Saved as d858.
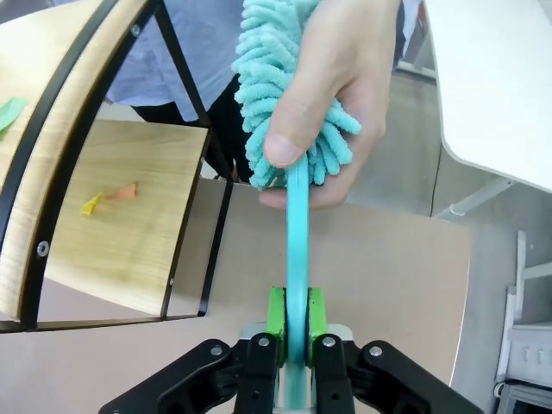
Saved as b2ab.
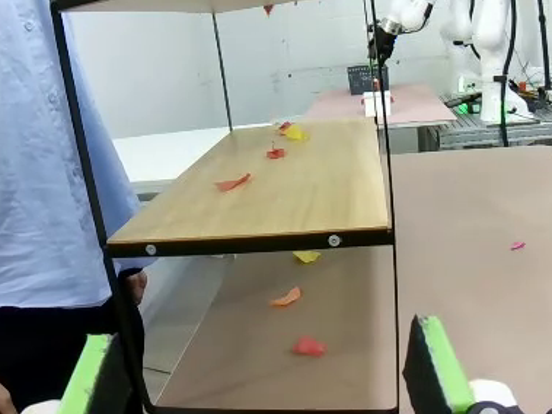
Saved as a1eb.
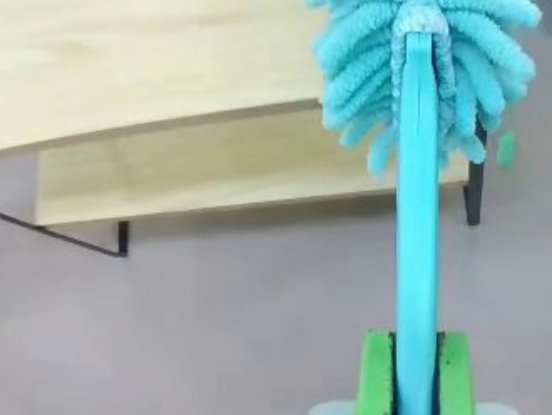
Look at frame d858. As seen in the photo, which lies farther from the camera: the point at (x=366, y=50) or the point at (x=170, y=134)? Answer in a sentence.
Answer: Between the point at (x=366, y=50) and the point at (x=170, y=134), the object deeper in the scene is the point at (x=170, y=134).
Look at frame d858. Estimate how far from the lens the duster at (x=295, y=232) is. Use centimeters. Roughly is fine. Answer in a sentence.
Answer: From the lens, the duster at (x=295, y=232) is about 14 cm away.
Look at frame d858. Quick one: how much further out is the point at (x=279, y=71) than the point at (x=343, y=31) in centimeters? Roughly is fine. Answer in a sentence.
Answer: Relative to the camera, the point at (x=279, y=71) is deeper than the point at (x=343, y=31) by 2 cm.
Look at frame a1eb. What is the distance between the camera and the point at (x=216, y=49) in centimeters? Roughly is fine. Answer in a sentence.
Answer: The camera sees the point at (x=216, y=49) at a depth of 31 cm.
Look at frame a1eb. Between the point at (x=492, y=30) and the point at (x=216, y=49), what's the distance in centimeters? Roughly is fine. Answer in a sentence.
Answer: As the crow flies, the point at (x=492, y=30) to the point at (x=216, y=49) is 20 cm.
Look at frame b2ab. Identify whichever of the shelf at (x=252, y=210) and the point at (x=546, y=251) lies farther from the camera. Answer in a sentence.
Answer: Of the shelf at (x=252, y=210) and the point at (x=546, y=251), the one sitting further away is the point at (x=546, y=251).
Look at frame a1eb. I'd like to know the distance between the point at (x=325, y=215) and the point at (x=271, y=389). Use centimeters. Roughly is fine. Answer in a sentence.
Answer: The actual distance between the point at (x=325, y=215) and the point at (x=271, y=389) is close to 19 cm.
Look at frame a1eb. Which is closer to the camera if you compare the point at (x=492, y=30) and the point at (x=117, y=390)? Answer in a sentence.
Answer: Of the point at (x=492, y=30) and the point at (x=117, y=390), nearest the camera position is the point at (x=492, y=30).
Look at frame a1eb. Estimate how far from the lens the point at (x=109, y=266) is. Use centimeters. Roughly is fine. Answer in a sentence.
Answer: From where the picture was taken, the point at (x=109, y=266) is about 70 cm away.
